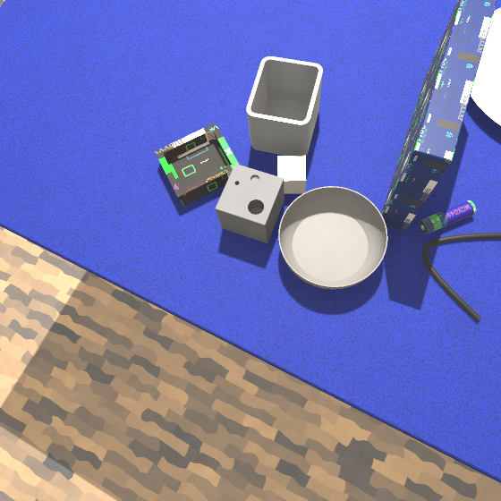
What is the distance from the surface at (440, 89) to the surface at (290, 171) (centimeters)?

19.3 centimetres.

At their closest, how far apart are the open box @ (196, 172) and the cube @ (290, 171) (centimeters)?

4.7 centimetres.

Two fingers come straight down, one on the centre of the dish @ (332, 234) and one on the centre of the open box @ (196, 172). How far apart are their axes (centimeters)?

20.0 centimetres.

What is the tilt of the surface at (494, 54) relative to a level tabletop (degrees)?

0 degrees.

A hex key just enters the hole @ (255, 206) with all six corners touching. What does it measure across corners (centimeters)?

1.9 centimetres.

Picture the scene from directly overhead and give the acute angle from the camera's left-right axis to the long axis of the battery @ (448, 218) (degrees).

22 degrees.

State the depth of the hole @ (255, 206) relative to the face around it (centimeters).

2.2 centimetres.

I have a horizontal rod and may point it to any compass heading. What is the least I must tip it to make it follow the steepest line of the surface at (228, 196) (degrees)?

0 degrees.

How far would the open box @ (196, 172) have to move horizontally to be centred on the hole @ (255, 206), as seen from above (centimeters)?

11.5 centimetres.

